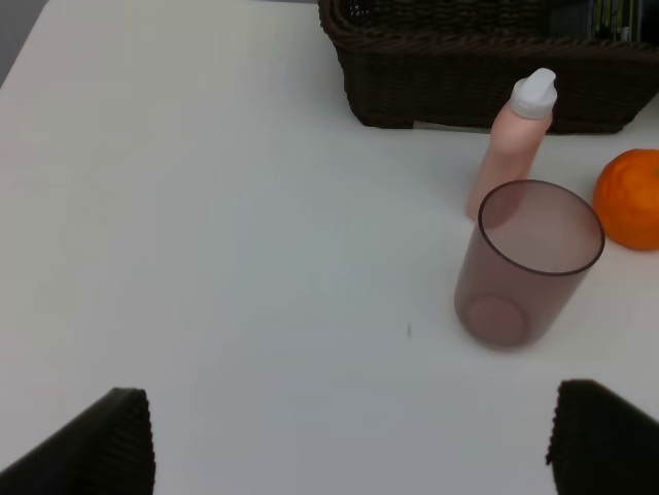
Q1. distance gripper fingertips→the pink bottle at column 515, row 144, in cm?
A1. Around 32.4 centimetres

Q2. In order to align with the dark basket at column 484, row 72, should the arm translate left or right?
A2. Right

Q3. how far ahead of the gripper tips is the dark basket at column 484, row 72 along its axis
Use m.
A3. Around 0.376 metres

